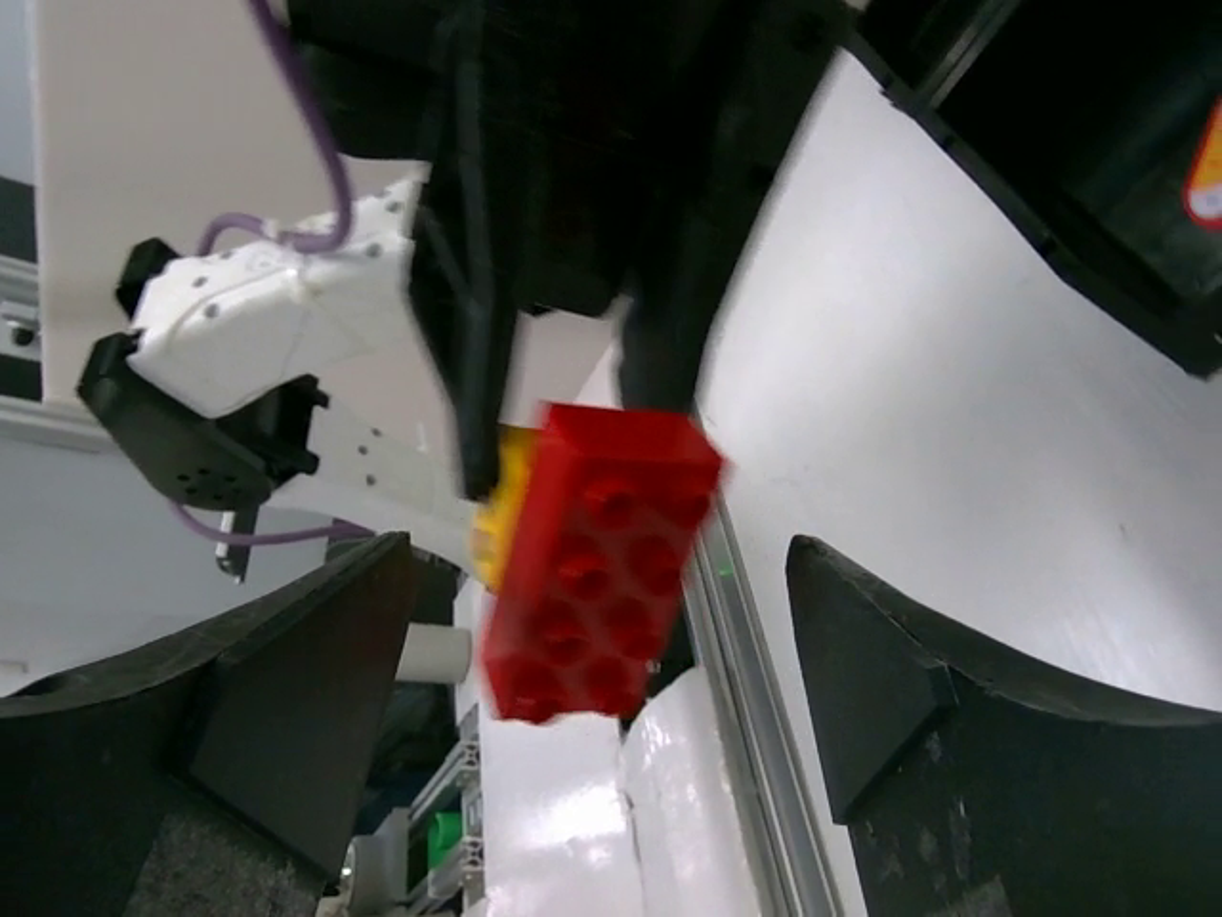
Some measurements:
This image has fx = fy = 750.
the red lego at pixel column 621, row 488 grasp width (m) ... 0.03
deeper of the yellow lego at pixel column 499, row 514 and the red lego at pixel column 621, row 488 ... yellow lego
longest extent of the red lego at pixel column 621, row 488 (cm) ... 6
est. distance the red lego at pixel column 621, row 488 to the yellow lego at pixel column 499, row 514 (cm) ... 4
